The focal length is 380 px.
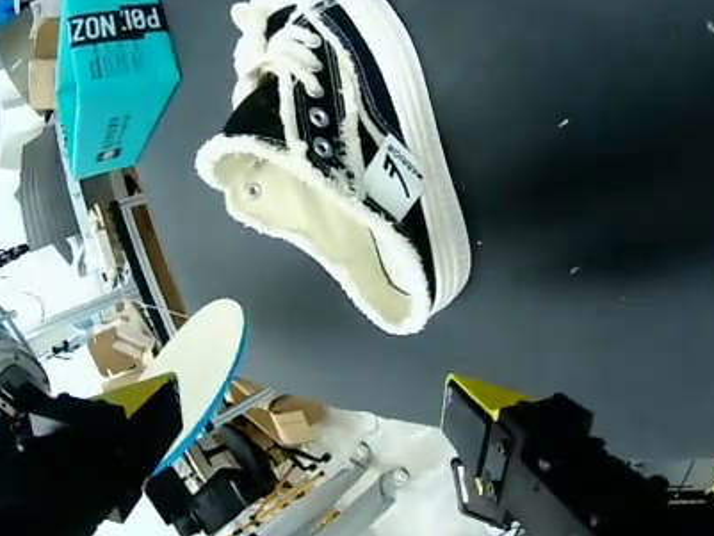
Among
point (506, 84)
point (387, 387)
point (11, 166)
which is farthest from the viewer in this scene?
point (11, 166)

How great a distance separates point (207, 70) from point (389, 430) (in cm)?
176.5

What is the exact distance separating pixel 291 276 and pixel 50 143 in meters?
3.21

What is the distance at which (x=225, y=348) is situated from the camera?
21.9 centimetres

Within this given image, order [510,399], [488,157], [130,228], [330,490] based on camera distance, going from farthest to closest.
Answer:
[330,490]
[130,228]
[488,157]
[510,399]

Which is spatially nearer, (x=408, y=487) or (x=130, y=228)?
(x=130, y=228)

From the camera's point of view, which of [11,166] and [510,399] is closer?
[510,399]

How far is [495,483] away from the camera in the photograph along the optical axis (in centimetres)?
7.2

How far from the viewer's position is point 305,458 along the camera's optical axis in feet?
7.53

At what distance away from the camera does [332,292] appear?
35.4 centimetres

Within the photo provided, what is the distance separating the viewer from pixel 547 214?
0.19 m

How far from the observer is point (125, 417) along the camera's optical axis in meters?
0.07

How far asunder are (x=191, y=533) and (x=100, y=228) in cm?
205.1

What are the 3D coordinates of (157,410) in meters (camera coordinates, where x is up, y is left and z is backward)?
(-0.039, 0.052, -0.085)

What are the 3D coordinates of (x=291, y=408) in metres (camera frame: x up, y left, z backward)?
(-0.731, 0.321, -1.819)

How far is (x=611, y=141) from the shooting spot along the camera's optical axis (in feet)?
0.49

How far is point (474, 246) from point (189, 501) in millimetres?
2786

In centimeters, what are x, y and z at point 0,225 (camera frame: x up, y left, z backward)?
(29.3, 296.6, -206.4)

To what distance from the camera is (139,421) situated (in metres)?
0.07

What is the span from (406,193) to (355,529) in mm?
1929

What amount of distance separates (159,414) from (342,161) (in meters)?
0.14

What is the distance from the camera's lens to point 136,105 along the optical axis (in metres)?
0.42

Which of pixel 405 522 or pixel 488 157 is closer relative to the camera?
pixel 488 157
